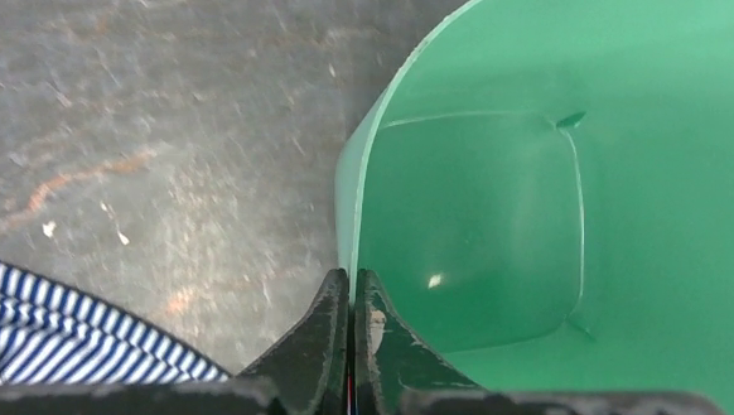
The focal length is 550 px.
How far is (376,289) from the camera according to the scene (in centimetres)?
12.2

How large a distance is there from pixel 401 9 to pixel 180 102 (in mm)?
158

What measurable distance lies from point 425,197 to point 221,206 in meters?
0.138

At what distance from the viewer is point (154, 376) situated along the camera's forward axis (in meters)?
0.367

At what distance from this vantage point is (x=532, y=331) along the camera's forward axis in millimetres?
343

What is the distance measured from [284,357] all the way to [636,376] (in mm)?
250

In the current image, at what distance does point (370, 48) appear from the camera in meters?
0.363

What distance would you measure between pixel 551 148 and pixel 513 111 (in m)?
0.033

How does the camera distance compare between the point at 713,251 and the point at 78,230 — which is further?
the point at 78,230

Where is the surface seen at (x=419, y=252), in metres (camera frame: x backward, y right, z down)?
(-0.340, 0.032, 0.028)

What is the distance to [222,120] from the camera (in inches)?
14.11

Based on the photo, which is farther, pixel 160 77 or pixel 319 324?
pixel 160 77

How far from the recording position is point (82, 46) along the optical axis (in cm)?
34.0

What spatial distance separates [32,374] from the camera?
0.359m

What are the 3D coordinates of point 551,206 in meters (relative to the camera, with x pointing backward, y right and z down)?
(-0.338, 0.114, -0.001)

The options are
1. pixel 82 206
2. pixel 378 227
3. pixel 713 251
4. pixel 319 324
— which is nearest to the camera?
pixel 319 324

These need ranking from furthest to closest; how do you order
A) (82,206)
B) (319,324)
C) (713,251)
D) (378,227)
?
(82,206) > (378,227) > (713,251) > (319,324)

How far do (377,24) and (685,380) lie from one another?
26.9 cm

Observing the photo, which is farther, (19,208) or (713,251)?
(19,208)

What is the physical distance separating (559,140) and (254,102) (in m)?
0.195

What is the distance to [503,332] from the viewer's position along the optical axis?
0.344m

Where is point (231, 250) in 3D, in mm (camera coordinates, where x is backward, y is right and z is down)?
(-373, -93, 29)

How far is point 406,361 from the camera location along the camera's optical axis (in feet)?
0.274
